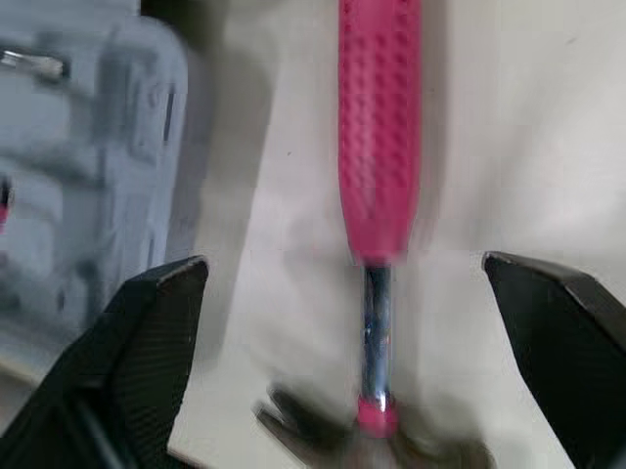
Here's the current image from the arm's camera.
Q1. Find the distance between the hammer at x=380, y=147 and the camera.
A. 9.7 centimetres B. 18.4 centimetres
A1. A

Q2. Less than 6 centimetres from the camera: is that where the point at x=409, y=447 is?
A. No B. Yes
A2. A

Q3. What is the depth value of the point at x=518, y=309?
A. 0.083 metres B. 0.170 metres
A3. A

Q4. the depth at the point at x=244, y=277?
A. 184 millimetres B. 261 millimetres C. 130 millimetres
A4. C

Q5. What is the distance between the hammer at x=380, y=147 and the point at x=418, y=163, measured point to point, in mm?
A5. 12 millimetres

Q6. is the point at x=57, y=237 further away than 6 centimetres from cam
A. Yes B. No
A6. A

